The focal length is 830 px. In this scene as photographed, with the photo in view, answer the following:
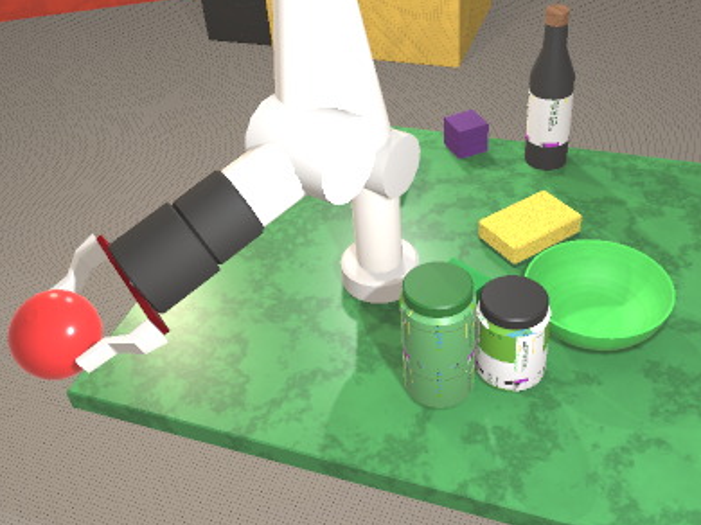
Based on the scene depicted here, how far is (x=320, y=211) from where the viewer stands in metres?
1.155

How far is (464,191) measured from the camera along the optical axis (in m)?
1.165

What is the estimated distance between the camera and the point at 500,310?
2.729ft

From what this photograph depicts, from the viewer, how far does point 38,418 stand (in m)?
1.860

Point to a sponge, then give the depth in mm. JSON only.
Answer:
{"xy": [529, 229], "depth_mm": 1039}

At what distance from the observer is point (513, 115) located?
2.667 metres

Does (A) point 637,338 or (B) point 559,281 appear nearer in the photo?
(A) point 637,338

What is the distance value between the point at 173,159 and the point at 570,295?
187.3 centimetres

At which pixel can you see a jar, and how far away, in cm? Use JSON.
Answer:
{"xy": [439, 333], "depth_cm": 80.1}

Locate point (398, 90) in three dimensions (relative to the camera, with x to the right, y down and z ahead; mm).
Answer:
(165, -592, 2848)

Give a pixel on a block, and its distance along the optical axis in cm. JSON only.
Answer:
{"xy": [466, 133], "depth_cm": 120.1}

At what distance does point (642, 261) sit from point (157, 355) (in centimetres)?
56.9

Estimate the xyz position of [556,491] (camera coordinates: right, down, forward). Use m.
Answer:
(0.194, 0.215, 0.795)

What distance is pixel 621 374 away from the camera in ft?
2.939

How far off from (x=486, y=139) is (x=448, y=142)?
0.188 feet

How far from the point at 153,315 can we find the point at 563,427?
0.451 metres

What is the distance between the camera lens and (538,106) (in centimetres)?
112.9

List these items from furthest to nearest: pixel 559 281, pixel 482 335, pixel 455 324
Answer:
1. pixel 559 281
2. pixel 482 335
3. pixel 455 324

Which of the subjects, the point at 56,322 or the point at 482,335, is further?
the point at 482,335

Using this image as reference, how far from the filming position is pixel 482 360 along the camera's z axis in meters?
0.880

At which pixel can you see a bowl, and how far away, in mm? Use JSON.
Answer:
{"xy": [603, 293], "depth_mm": 982}
